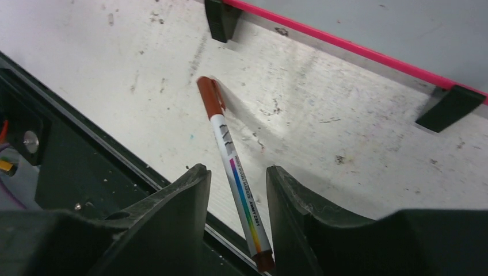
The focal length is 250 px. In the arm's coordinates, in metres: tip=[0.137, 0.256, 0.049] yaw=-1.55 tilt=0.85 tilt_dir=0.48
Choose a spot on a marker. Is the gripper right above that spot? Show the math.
Marker: at (229, 154)
Going straight down, the gripper lands at: (264, 154)
Gap right in the image: about -0.002 m
Gap up in the image: about 0.009 m
Image right, in the arm's axes = (cos(yaw), sin(yaw)) = (cos(-1.55), sin(-1.55)) = (0.021, -1.000)
Image up, in the arm's axes = (-sin(yaw), cos(yaw)) = (1.000, 0.021)
Move = gap right * image right + gap up * image up = -0.002 * (0.021, -1.000) + 0.009 * (1.000, 0.021) = (0.009, 0.002) m
Target = tip + move = (0.137, 0.256) + (0.009, 0.002) = (0.146, 0.258) m
Length of the move = sqrt(0.009^2 + 0.002^2) = 0.009 m
Lined up (within 0.02 m)? 0.009 < 0.02, so yes
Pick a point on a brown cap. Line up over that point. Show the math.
Brown cap: at (207, 84)
Going straight down, the gripper lands at: (264, 154)
Gap right in the image: about -0.042 m
Gap up in the image: about 0.052 m
Image right, in the arm's axes = (cos(yaw), sin(yaw)) = (cos(-1.55), sin(-1.55)) = (0.021, -1.000)
Image up, in the arm's axes = (-sin(yaw), cos(yaw)) = (1.000, 0.021)
Move = gap right * image right + gap up * image up = -0.042 * (0.021, -1.000) + 0.052 * (1.000, 0.021) = (0.051, 0.043) m
Target = tip + move = (0.137, 0.256) + (0.051, 0.043) = (0.188, 0.299) m
Length of the move = sqrt(0.051^2 + 0.043^2) = 0.067 m
Lined up to begin with (within 0.02 m)? 0.067 >= 0.02, so no
